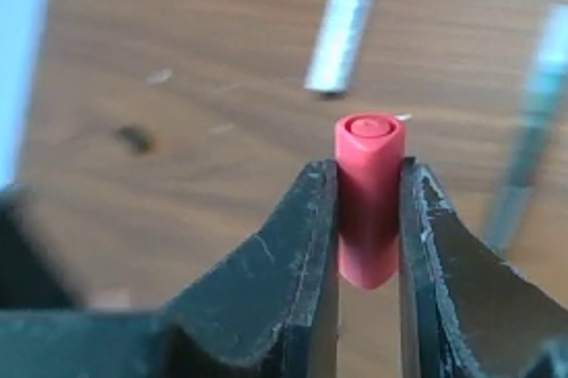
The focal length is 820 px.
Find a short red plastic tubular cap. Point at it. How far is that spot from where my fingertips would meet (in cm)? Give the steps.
Where the fingertips would meet: at (370, 178), depth ≈ 14.9 cm
Short red plastic tubular cap: at (366, 158), depth ≈ 13.6 cm
Forward = object depth - fingertip depth = 13.6 - 14.9 = -1.3 cm
Right of the fingertips ≈ 0.0 cm
Down from the fingertips ≈ -0.5 cm
Total distance = sqrt(forward^2 + right^2 + down^2) = sqrt((-1.3)^2 + 0.0^2 + (-0.5)^2) = 1.4 cm
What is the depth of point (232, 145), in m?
0.52
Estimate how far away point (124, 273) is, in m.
0.59
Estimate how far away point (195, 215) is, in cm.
53.6
